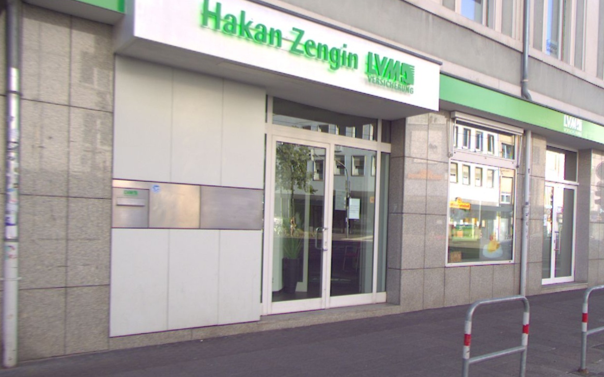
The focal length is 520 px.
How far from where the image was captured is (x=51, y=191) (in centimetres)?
531

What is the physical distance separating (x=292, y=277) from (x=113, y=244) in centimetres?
408

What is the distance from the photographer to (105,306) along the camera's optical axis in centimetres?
550

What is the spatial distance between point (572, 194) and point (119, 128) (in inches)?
424

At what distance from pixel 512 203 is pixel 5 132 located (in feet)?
28.0

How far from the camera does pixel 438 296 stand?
845cm

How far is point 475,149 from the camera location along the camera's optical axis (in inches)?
424

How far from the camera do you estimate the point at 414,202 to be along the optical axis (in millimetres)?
8182

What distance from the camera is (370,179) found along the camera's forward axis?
885cm

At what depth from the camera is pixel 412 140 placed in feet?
26.9

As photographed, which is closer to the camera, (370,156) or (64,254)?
(64,254)

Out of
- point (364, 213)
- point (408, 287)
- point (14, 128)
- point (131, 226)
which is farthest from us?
point (364, 213)

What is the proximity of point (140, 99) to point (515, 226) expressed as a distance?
7.35 meters

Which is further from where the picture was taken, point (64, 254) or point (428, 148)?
point (428, 148)

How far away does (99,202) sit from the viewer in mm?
5520

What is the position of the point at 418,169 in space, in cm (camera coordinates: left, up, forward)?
(-189, 29, 824)

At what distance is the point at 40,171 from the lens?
17.2 feet

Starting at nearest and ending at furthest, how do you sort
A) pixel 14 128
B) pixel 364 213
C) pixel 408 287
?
pixel 14 128 < pixel 408 287 < pixel 364 213

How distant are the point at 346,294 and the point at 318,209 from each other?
9.18 meters

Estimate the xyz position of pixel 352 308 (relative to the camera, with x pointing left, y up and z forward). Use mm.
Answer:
(-742, -1674, 7371)

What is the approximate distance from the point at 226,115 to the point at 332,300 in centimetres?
306

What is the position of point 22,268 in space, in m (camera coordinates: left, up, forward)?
(2.61, -0.73, 5.09)

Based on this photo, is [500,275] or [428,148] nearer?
[428,148]
